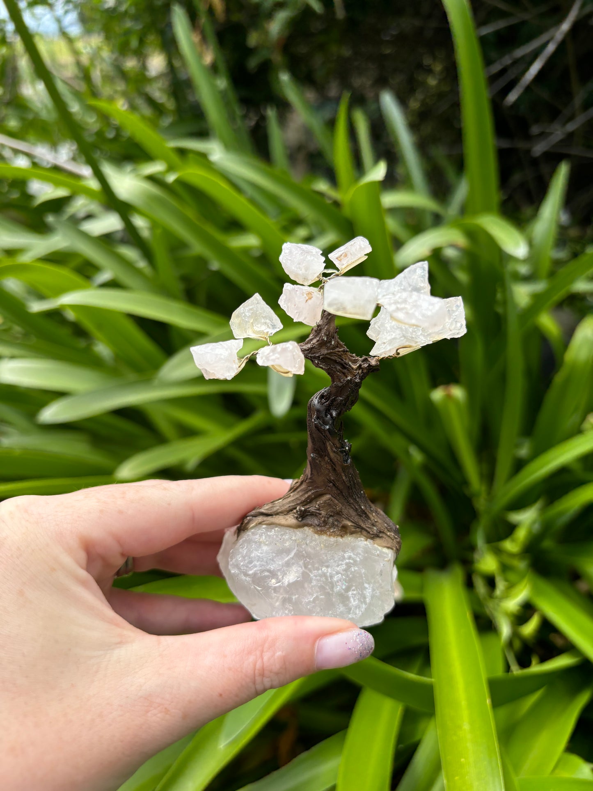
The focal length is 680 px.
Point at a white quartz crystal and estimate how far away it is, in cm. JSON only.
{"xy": [308, 574], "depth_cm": 21.0}
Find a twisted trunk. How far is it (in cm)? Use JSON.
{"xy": [331, 454], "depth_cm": 19.9}
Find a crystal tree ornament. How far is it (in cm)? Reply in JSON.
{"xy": [328, 493], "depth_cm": 20.4}
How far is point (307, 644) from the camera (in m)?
0.186
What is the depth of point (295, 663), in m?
0.186
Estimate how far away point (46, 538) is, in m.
0.190
